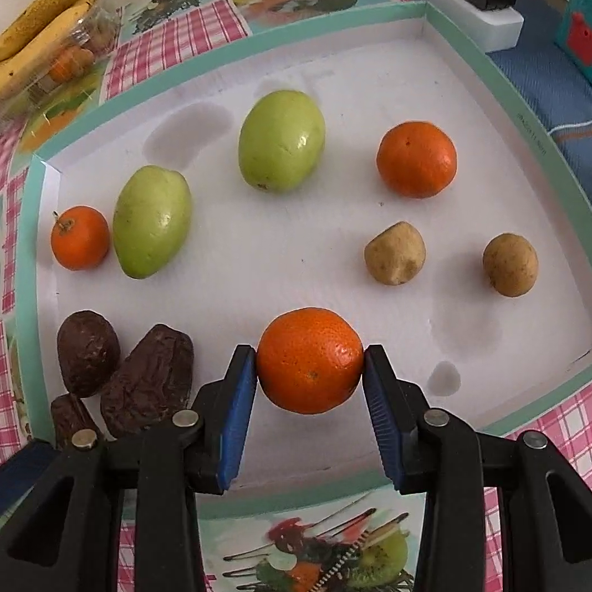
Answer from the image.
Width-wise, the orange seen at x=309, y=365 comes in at 3.6 centimetres.
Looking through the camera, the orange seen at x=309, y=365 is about 10.6 centimetres away.
